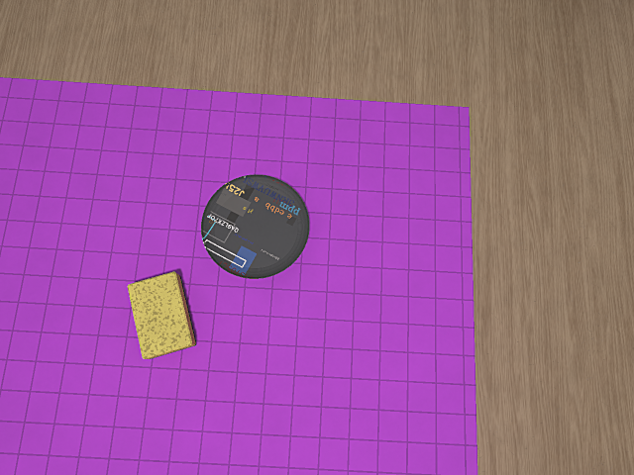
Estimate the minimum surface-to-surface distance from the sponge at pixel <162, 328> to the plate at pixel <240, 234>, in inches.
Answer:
2 inches
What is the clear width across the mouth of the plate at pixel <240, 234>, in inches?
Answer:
6 inches
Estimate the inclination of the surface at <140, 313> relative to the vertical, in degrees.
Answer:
89 degrees
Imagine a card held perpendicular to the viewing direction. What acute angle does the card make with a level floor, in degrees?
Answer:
14 degrees
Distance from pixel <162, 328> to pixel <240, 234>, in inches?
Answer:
7 inches
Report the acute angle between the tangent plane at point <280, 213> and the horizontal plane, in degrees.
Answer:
0 degrees
